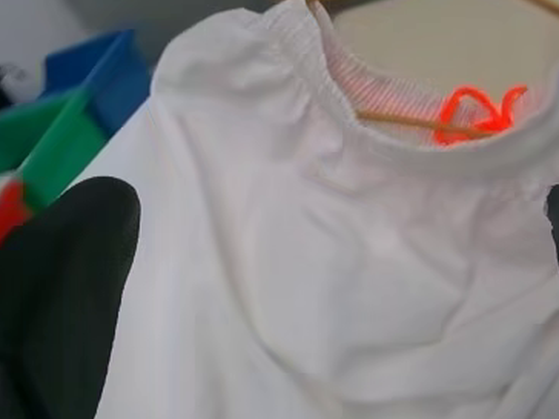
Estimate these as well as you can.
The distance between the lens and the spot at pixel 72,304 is 76 mm.
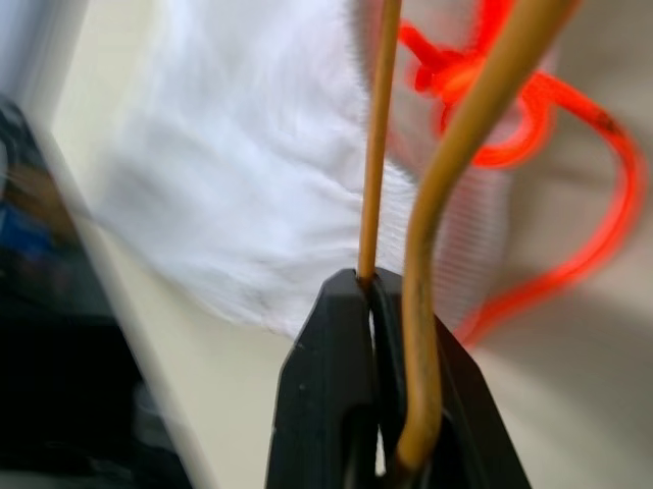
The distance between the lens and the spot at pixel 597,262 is 109 mm.
